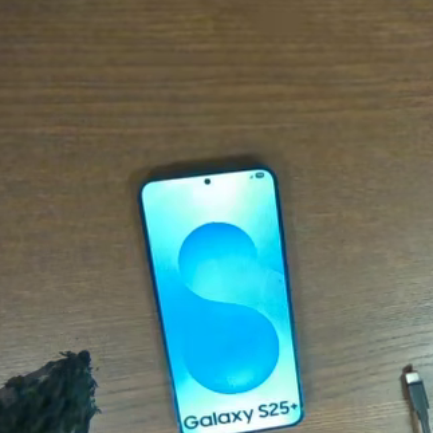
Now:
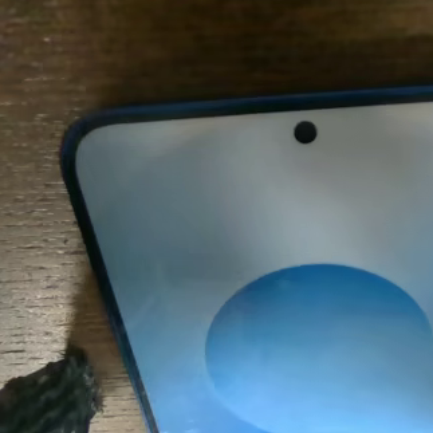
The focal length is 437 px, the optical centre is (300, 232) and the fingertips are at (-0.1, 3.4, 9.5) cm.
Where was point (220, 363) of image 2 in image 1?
[182, 263]
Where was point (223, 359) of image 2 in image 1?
[184, 261]
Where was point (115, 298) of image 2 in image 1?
[149, 239]
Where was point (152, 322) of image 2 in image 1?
[160, 248]
